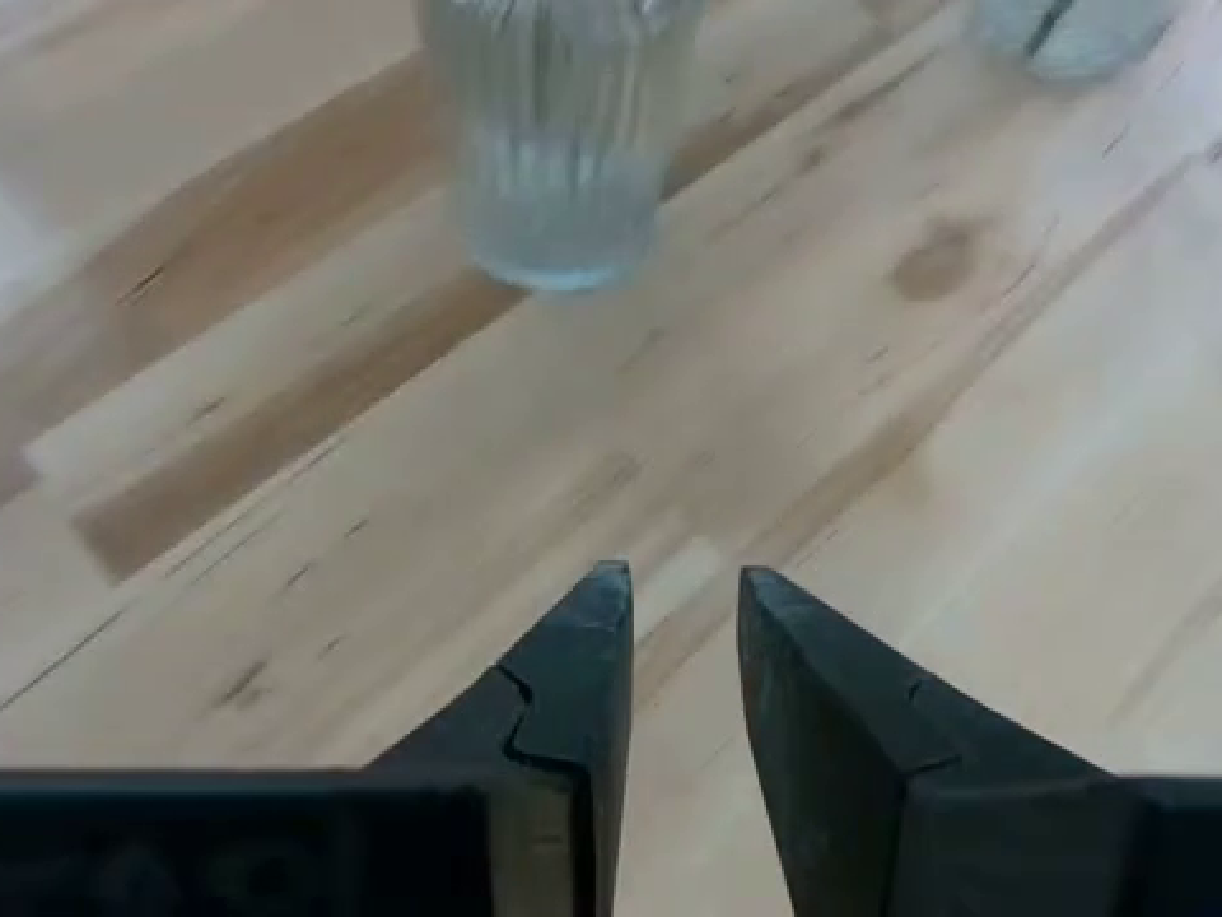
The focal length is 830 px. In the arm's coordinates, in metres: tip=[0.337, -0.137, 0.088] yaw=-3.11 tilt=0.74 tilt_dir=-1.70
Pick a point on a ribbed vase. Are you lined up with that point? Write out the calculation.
Ribbed vase: at (551, 141)
Going straight down, the gripper lands at: (610, 689)
Offset right in the image ≈ -0.021 m
Offset up in the image ≈ 0.104 m
Image right, in the arm's axes = (cos(yaw), sin(yaw)) = (cos(-3.11), sin(-3.11)) = (-1.000, -0.032)
Image up, in the arm's axes = (-sin(yaw), cos(yaw)) = (0.032, -1.000)
Move = offset right * image right + offset up * image up = -0.021 * (-1.000, -0.032) + 0.104 * (0.032, -1.000) = (0.024, -0.103) m
Target = tip + move = (0.337, -0.137) + (0.024, -0.103) = (0.361, -0.240) m
Length of the move = sqrt(0.024^2 + (-0.103)^2) = 0.106 m
Lined up (within 0.02 m)? 0.106 >= 0.02, so no
